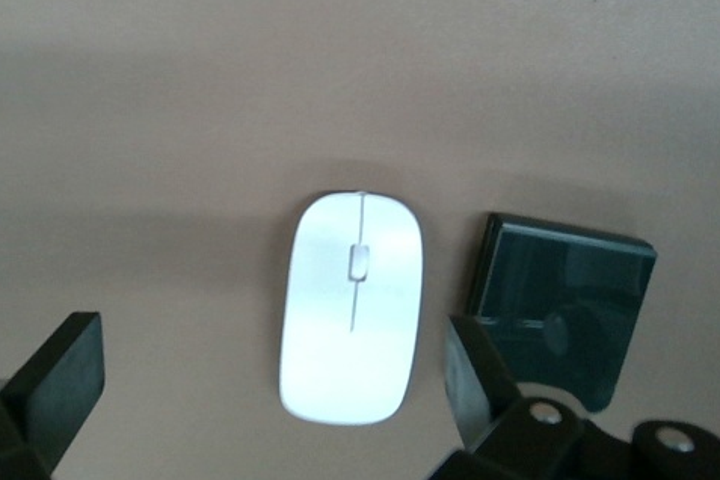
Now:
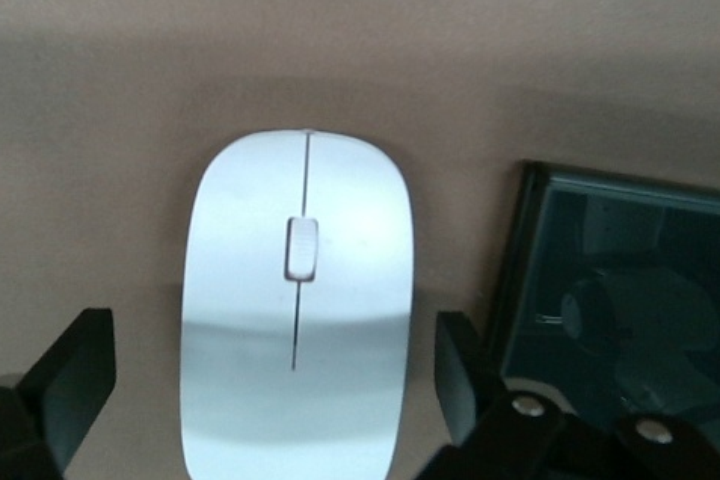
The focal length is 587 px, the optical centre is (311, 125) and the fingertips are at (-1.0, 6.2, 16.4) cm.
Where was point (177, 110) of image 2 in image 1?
[283, 178]
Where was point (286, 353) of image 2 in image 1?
[347, 322]
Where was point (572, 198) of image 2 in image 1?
[515, 237]
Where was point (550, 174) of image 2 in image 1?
[502, 221]
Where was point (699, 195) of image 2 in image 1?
[592, 235]
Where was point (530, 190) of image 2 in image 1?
[491, 231]
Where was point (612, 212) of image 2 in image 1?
[538, 245]
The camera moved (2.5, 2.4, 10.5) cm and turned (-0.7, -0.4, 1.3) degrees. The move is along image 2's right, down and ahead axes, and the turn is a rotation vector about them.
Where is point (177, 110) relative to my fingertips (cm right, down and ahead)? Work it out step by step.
Same point in image 1: (283, 178)
Lens distortion: small
With the camera's turn undone = (283, 178) rotated by (0.7, 0.4, -1.3) degrees = (288, 171)
Shift in x = 288 − 177 = 111 px
Pixels from centre = 288 − 311 = -23 px
Depth = (focal length × move right − pixels from centre × move ahead) ÷ shift = (587 × 2.5 − (-23) × 10.5) ÷ 111 = (1467.5 − (-241.5)) ÷ 111 = 1709 ÷ 111 = 15.4 cm
Right of the camera = (x − centre x) × depth ÷ focal length = (177 − 311) × 15.4 ÷ 587 = -3.5 cm
Down from the camera = (y − centre y) × depth ÷ focal length = (110 − 125) × 15.4 ÷ 587 = -0.4 cm
From the fingertips = (right, down, depth) − fingertips = (-3.5, -0.4, 15.4) − (-1.0, 6.2, 16.4) = (-2.5, -6.6, -1.0) cm
Would the fingertips close on that exact spot? no
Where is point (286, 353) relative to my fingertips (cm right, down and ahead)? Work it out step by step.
Same point in image 1: (347, 322)
Lens distortion: small
With the camera's turn undone = (347, 322) rotated by (0.7, 0.4, -1.3) degrees = (355, 313)
Shift in x = 355 − 286 = 69 px
Pixels from centre = 355 − 311 = 44 px
Depth = (focal length × move right − pixels from centre × move ahead) ÷ shift = (587 × 2.5 − 44 × 10.5) ÷ 69 = (1467.5 − 462) ÷ 69 = 1005.5 ÷ 69 = 14.6 cm
Right of the camera = (x − centre x) × depth ÷ focal length = (286 − 311) × 14.6 ÷ 587 = -0.6 cm
Down from the camera = (y − centre y) × depth ÷ focal length = (353 − 125) × 14.6 ÷ 587 = 5.7 cm
From the fingertips = (right, down, depth) − fingertips = (-0.6, 5.7, 14.6) − (-1.0, 6.2, 16.4) = (0.4, -0.5, -1.8) cm
Would the fingertips close on that exact spot? yes
